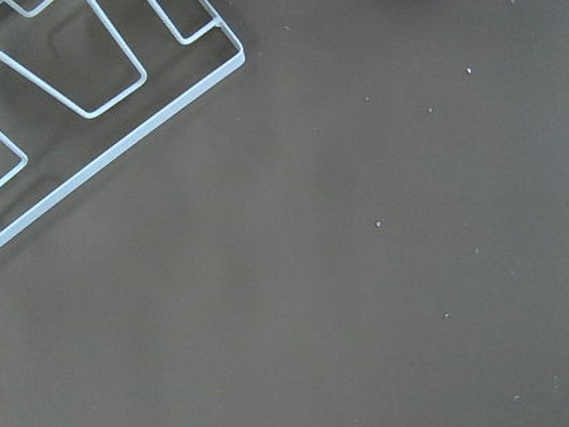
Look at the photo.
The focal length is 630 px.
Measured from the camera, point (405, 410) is 14.0 inches away.
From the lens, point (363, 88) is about 15.3 inches away.
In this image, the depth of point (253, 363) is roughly 14.3 inches.
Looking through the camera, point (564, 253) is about 14.5 inches away.
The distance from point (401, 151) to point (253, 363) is 6.1 inches.
